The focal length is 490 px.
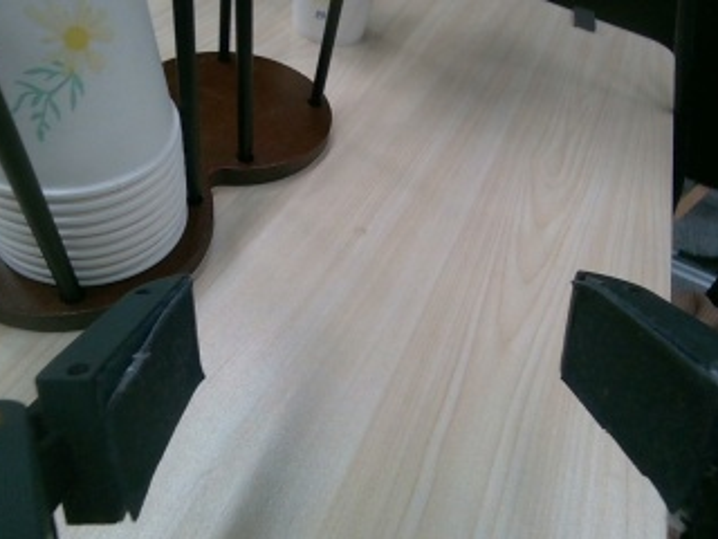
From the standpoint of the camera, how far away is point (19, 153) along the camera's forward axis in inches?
4.43

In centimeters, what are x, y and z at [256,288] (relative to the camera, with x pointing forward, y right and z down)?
(19.9, -4.2, 0.8)

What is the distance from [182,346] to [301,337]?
0.099m

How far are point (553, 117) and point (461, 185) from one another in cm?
11.8

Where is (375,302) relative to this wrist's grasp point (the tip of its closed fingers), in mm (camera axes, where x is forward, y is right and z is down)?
(95, 2, 7)

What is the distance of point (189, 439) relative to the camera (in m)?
0.156

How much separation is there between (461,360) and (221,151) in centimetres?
14.6

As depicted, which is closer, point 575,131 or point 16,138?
point 16,138

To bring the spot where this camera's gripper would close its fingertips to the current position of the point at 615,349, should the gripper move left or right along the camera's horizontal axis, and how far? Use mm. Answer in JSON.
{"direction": "right", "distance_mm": 40}

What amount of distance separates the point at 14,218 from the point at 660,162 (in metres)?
0.363

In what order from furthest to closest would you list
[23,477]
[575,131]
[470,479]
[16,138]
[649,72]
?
[649,72] > [575,131] > [470,479] > [16,138] > [23,477]

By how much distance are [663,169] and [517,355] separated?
20.6 cm

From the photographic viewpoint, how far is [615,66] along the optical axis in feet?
1.369

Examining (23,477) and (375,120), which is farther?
(375,120)

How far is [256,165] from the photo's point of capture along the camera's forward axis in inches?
9.07

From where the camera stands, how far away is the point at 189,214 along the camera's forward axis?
0.202m

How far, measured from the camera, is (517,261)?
0.242m

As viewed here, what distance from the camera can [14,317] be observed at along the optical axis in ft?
0.528

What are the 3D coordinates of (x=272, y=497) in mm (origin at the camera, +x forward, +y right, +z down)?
(151, -27, 72)

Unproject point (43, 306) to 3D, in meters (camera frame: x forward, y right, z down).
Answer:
(0.162, -0.110, 0.013)

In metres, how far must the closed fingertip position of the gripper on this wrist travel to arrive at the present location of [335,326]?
0.085

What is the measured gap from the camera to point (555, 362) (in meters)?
0.207

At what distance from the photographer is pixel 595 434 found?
0.190 meters

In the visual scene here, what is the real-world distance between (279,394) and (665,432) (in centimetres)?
12.4

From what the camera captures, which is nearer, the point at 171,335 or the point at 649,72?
the point at 171,335

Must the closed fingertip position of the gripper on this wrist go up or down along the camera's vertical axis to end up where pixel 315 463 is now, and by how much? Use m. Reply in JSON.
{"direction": "down", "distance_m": 0.058}

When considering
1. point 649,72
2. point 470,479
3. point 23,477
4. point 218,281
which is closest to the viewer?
point 23,477
